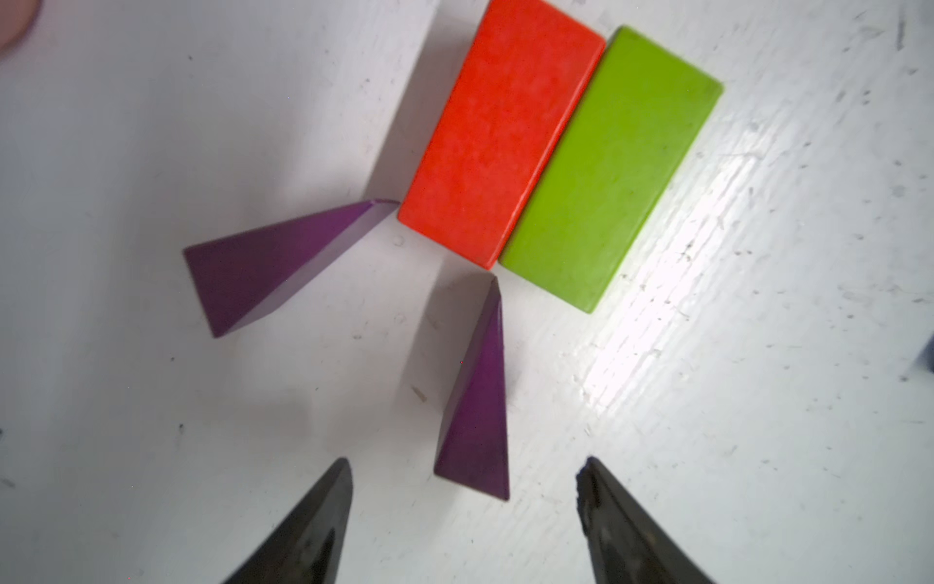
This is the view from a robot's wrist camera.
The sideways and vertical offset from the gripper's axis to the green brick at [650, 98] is 4.4 cm to the right and 9.0 cm up.
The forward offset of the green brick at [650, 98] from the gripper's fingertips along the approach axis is 2.7 cm.
